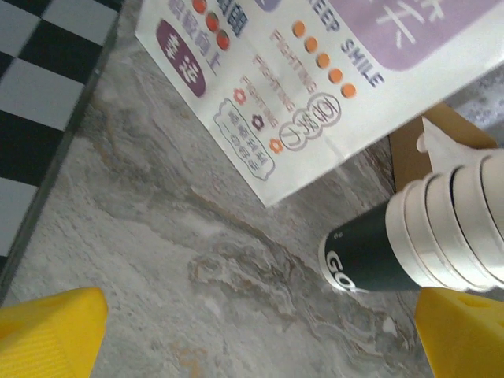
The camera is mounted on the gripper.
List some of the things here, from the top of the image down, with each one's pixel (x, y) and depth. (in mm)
- white paper bag: [290, 90]; 207 mm
- white tissue: [445, 153]; 481 mm
- brown cardboard box: [409, 164]; 412 mm
- stacked paper cup: [446, 230]; 193 mm

